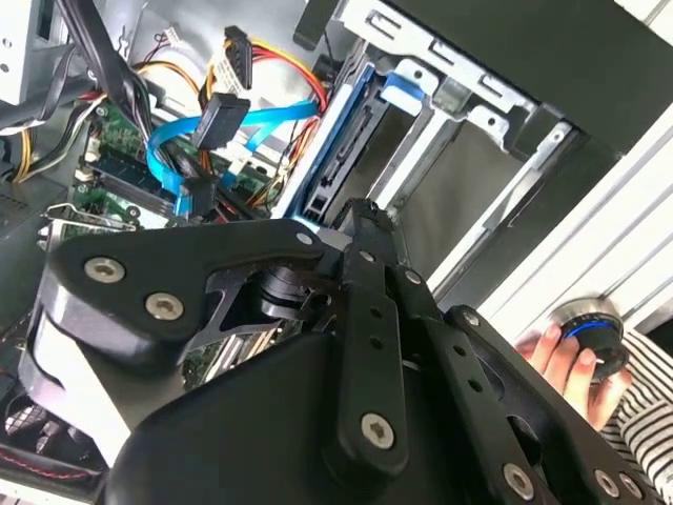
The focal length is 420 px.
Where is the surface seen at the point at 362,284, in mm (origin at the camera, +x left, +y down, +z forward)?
(-7, 9, 107)

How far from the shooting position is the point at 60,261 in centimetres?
6.8

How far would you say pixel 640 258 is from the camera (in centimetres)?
38.5

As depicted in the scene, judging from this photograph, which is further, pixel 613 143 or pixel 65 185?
pixel 65 185

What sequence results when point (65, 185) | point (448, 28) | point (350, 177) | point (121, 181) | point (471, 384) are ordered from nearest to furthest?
1. point (471, 384)
2. point (448, 28)
3. point (350, 177)
4. point (121, 181)
5. point (65, 185)

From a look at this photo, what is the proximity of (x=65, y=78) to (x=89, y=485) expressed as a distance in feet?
0.976

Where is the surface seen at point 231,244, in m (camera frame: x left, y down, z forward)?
(0.023, -0.001, 0.096)

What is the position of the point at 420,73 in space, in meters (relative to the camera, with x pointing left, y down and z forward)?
(-0.033, -0.068, 0.159)

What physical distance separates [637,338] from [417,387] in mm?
739

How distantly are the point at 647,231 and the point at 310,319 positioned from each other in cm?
39.2

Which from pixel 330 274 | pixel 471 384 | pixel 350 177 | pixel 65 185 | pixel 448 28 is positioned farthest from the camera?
pixel 65 185

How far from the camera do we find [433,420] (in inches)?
3.14

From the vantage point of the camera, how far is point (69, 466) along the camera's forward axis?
31.2cm

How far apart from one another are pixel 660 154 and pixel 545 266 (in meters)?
0.128

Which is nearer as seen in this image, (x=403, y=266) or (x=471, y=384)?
(x=471, y=384)

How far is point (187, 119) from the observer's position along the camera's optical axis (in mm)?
207

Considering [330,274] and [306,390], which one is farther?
[330,274]

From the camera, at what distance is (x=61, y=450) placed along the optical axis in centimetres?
32.3

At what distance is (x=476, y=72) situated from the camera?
0.148m

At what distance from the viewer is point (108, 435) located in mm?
62

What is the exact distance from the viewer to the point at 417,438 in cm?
7.4

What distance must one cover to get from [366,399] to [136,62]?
1.018 ft

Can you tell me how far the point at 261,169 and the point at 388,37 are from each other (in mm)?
213
